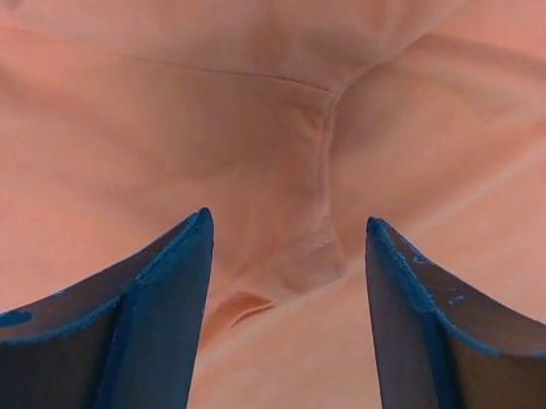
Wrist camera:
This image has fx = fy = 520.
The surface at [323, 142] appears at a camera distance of 19.0 cm.
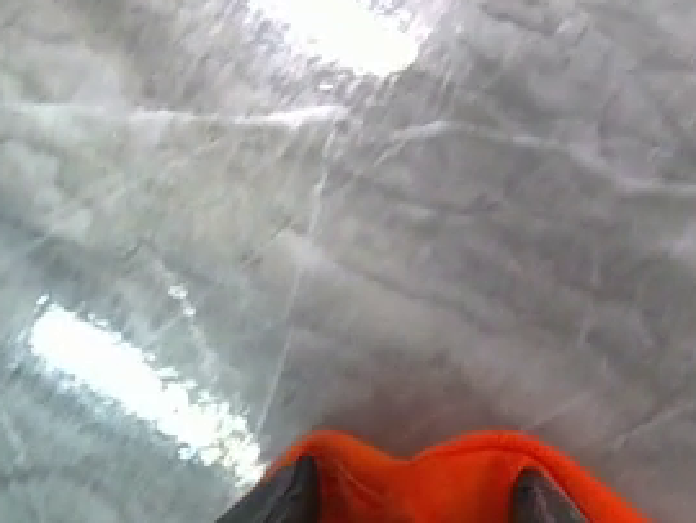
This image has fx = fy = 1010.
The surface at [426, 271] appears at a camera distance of 15.4 cm.
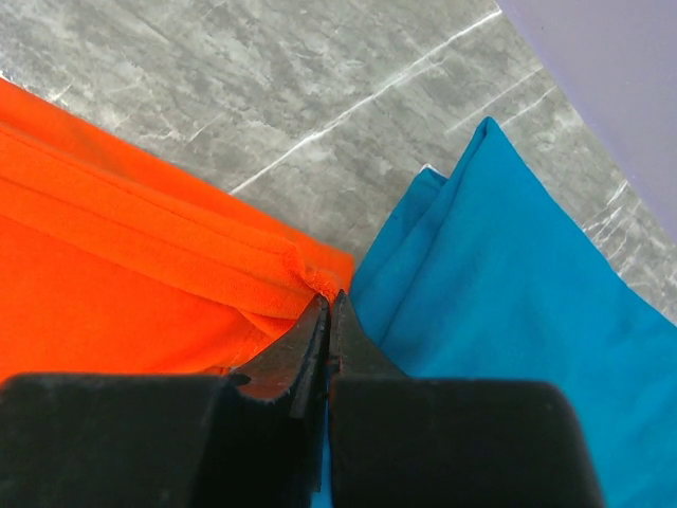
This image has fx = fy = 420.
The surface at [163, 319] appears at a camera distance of 18.5 cm.
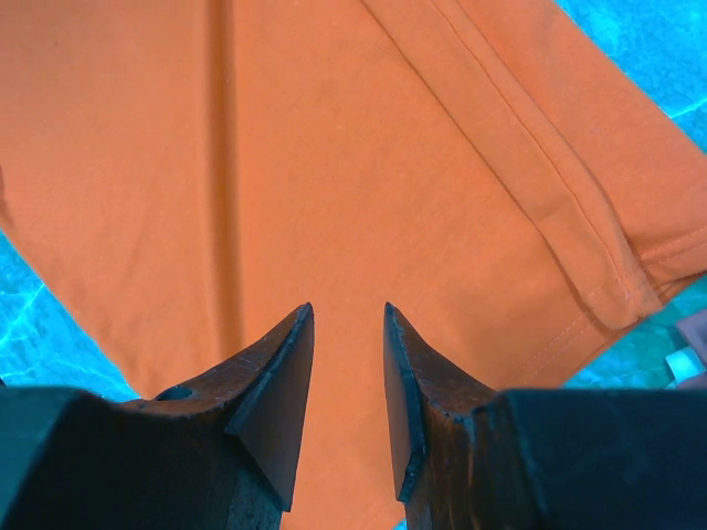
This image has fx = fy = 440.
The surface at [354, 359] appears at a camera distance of 25.1 cm.
